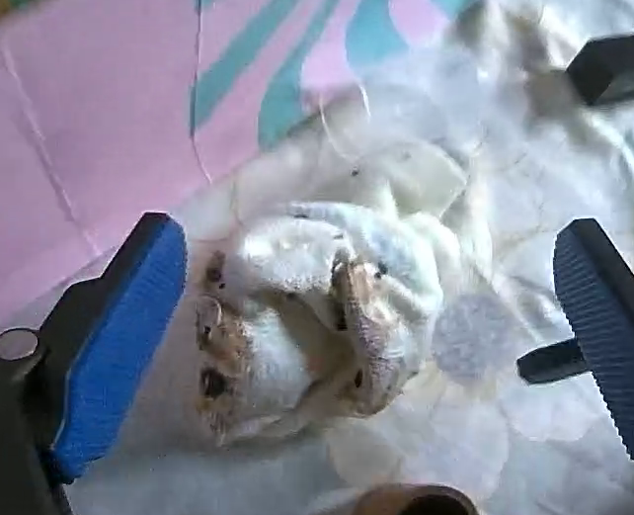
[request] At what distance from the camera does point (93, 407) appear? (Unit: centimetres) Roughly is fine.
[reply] 8 cm
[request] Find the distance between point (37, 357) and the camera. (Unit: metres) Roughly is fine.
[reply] 0.08 m
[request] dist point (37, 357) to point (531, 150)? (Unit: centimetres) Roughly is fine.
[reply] 20 cm
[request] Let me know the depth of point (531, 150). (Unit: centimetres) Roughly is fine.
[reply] 23 cm
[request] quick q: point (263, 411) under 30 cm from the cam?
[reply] yes
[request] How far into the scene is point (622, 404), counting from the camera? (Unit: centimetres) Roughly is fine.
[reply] 8 cm
